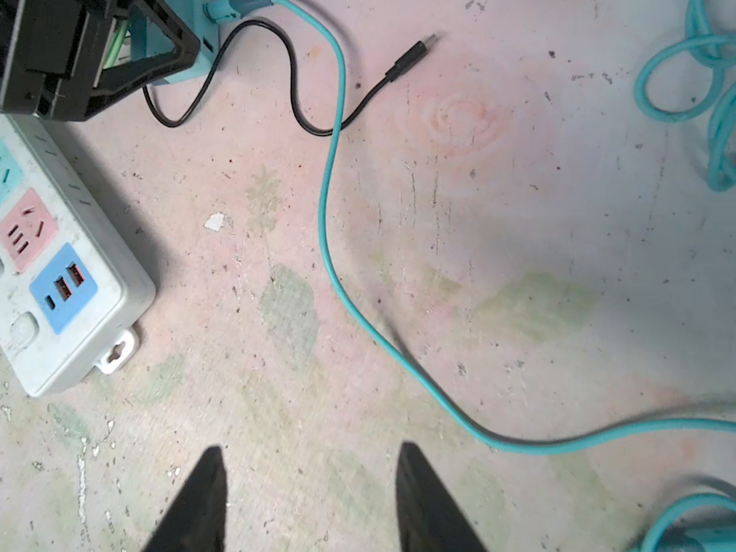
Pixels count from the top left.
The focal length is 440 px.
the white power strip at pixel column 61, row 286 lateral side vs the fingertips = left
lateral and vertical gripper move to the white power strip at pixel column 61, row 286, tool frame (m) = left 0.129 / down 0.051
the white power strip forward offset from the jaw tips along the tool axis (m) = 0.136
